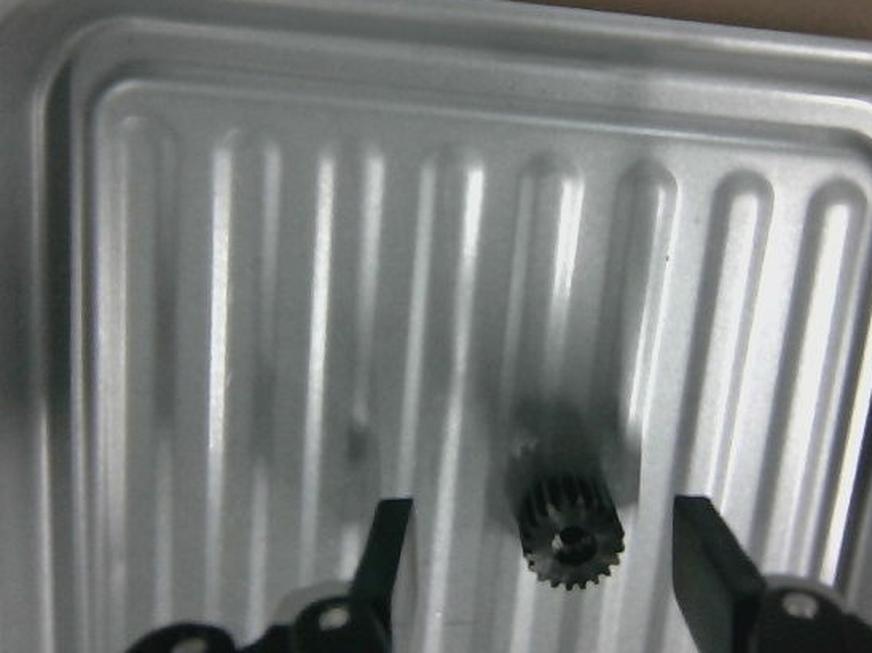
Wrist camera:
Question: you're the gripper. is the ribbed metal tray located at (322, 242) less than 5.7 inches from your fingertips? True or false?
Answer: true

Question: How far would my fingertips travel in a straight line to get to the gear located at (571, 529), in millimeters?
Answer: About 8 millimeters straight-line.

